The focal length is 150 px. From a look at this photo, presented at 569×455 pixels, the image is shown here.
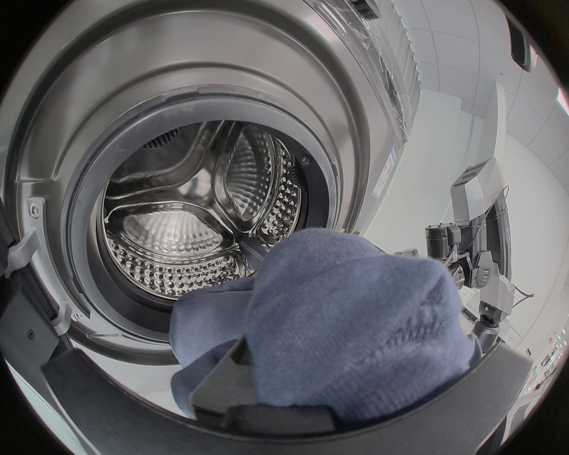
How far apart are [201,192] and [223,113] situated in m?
0.325

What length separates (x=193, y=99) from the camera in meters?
0.065

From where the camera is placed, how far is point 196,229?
16.17 inches

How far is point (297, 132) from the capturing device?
118mm

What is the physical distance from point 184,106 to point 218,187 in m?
0.333

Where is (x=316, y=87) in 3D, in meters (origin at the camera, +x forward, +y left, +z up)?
(0.107, -0.029, 0.126)

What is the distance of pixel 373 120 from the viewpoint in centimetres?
16.2

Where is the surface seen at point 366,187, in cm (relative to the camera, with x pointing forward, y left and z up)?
(24.2, -14.1, 7.0)

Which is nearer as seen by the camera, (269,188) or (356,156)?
(356,156)

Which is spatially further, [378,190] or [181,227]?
[181,227]

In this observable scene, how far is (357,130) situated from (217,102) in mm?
166

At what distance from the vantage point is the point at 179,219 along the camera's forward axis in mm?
368

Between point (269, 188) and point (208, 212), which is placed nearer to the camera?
point (208, 212)

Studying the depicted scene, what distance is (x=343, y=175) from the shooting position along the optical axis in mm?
199

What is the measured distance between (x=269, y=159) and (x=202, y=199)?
0.764 ft

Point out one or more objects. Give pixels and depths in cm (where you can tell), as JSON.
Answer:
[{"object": "drum", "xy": [196, 220], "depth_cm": 40.0}, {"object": "cloth", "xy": [344, 319]}]

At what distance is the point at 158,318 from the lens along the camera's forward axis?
0.522 feet

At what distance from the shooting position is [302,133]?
0.122m
